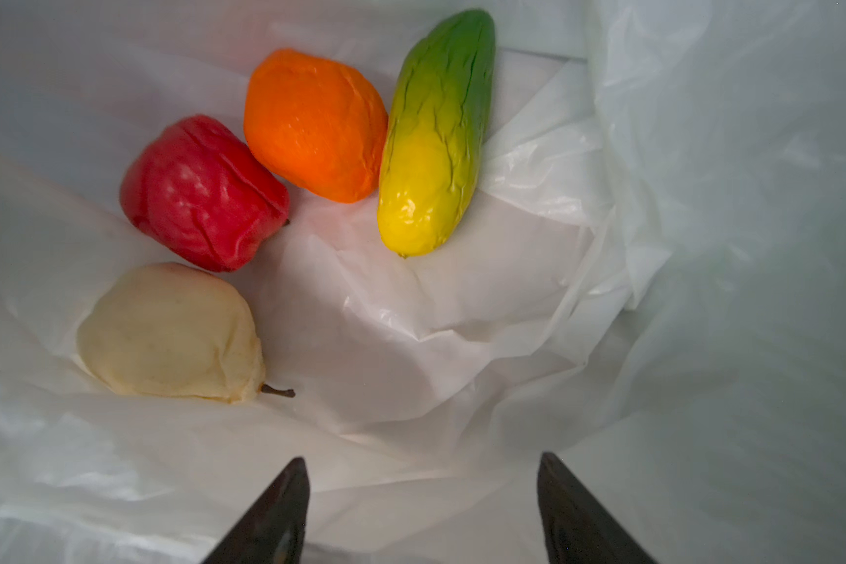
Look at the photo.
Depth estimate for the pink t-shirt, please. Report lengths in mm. not in view
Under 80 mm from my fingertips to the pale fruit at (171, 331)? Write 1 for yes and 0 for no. 0
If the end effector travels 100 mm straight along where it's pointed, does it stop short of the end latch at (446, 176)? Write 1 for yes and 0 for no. not in frame
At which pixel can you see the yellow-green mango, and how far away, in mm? (436, 137), 151 mm
